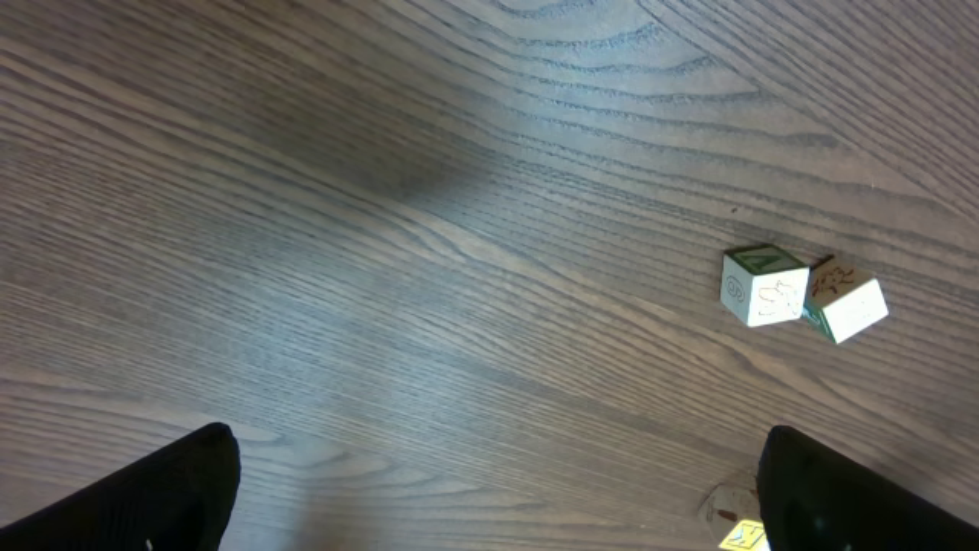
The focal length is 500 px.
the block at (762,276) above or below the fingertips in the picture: above
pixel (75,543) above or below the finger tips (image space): below
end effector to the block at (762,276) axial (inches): 5.9
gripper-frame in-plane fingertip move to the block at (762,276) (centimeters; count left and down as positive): -13.4, 3.5
